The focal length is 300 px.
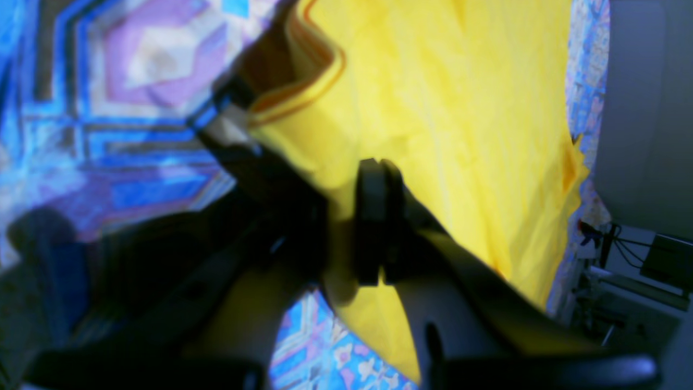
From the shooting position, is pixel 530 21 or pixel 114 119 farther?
pixel 530 21

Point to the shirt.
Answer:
[435,108]

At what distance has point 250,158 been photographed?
0.095 metres

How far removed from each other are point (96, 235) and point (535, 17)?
29.0cm

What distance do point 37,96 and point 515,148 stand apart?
275 millimetres

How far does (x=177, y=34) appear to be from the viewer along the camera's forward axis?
77 millimetres

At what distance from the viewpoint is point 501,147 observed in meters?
0.225

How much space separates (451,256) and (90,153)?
3.56 inches

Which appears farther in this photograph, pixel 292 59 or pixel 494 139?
pixel 494 139

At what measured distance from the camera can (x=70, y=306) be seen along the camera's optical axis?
7.4 cm

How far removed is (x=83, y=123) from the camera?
0.069 m

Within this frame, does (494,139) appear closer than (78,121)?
No

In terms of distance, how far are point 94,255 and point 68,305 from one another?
13mm

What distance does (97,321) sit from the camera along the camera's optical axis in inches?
3.06

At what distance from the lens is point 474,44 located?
0.169 meters

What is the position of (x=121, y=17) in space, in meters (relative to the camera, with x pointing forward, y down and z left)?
(0.070, -0.041, 0.052)

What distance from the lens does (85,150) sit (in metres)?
0.070

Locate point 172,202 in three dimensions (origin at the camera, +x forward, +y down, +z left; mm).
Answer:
(85, 2, 49)
